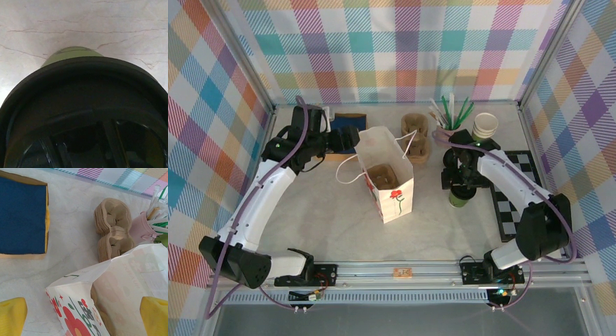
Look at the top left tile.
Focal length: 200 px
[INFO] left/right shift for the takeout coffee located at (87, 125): right by 0.1 inches
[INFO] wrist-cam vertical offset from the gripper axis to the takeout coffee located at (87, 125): up by 0.9 inches
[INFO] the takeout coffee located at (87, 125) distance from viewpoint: 2.9 inches
